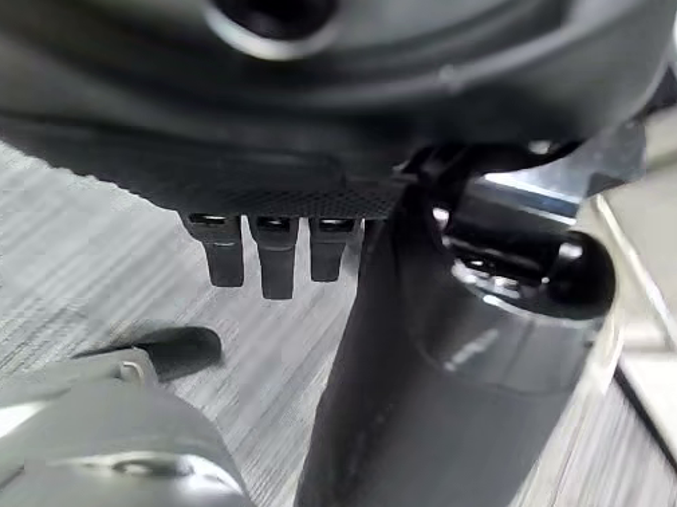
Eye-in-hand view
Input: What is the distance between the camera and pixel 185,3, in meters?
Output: 0.046 meters
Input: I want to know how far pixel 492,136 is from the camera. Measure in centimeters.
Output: 6.4 centimeters
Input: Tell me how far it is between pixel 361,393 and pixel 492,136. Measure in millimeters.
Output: 54 millimeters
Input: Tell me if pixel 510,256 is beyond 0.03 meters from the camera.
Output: yes
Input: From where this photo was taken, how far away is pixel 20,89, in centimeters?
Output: 5.3 centimeters
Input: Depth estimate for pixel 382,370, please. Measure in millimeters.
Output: 79 millimeters
